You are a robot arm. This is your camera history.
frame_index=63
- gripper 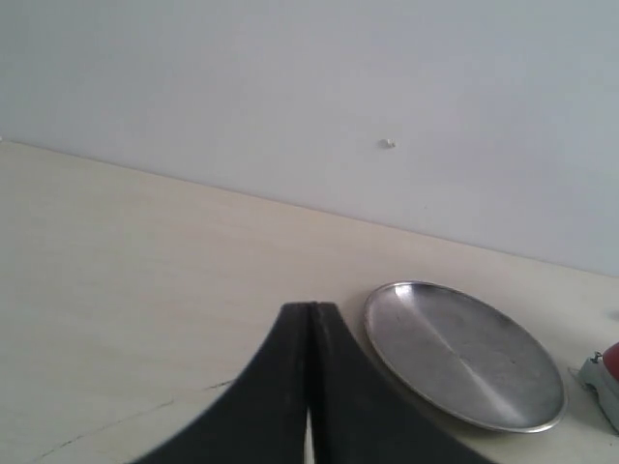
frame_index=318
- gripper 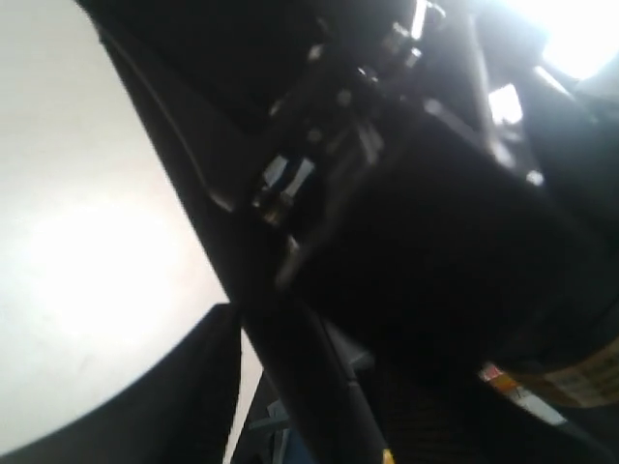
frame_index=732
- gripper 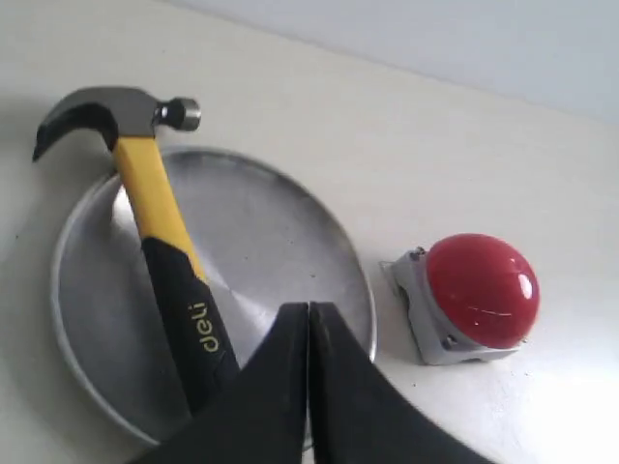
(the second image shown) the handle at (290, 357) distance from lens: 10.6 centimeters
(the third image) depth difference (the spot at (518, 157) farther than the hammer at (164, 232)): 35.6 centimeters
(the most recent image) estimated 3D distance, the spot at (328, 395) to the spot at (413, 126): 47.9 centimeters
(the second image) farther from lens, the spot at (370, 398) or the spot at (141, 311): The spot at (141, 311)
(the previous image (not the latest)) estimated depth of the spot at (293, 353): 10.6 centimeters
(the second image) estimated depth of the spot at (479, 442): 6.3 centimeters
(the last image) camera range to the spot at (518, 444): 35.1 centimeters
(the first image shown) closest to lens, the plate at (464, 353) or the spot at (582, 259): The plate at (464, 353)
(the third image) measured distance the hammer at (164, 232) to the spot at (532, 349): 33.3 centimeters
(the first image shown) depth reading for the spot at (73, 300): 41.5 centimeters
